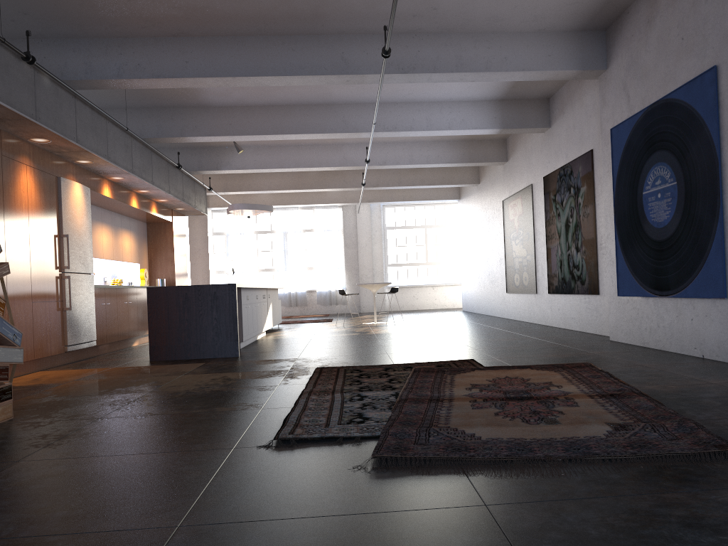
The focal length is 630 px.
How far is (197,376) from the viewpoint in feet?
20.9

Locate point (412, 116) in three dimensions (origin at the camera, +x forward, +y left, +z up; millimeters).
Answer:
(10743, -371, 2898)

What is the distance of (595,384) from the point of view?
4.66 meters

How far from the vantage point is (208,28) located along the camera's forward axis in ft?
24.4

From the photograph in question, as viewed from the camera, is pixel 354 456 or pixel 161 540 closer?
pixel 161 540

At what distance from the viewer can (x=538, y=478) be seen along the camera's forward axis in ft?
8.51

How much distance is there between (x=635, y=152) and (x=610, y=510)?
5.99 m

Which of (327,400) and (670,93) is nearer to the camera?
(327,400)

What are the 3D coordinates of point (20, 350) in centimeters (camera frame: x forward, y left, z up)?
(468, 275, -47)

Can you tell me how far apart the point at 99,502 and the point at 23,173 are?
606 cm

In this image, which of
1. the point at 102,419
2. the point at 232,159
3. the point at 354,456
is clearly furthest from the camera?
the point at 232,159

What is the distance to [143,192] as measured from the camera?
11.2m

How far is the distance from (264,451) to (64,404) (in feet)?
8.56

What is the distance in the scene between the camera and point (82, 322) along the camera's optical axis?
8.55 meters

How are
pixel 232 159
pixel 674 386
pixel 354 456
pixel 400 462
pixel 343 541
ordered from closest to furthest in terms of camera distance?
pixel 343 541, pixel 400 462, pixel 354 456, pixel 674 386, pixel 232 159

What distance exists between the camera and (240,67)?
769 centimetres

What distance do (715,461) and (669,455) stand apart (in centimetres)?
19

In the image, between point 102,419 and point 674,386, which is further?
point 674,386

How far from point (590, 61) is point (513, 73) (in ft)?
3.24

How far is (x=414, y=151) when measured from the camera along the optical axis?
1367 centimetres

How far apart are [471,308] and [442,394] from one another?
555 inches

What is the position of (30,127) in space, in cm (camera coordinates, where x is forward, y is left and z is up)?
(681, 390, 172)

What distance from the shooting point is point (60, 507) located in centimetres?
249
